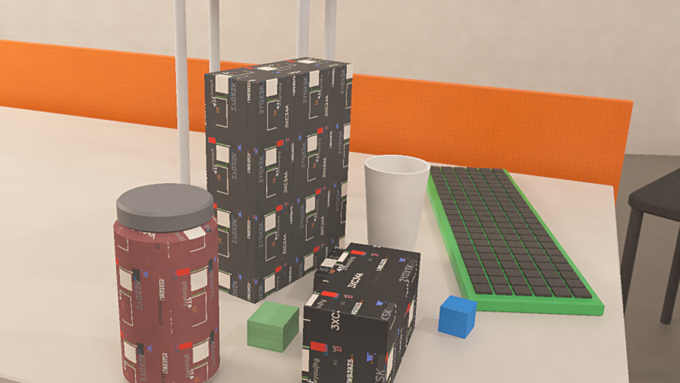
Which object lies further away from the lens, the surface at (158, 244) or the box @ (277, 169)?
box @ (277, 169)
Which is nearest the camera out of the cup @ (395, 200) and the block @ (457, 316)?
block
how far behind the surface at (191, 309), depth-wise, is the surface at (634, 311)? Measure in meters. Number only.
1.553
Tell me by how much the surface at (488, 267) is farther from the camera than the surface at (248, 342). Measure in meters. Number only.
0.133
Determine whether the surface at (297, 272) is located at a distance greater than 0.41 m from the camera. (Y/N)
Y
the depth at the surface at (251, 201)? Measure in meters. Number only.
0.644
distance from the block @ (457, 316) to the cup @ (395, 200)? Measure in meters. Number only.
0.147
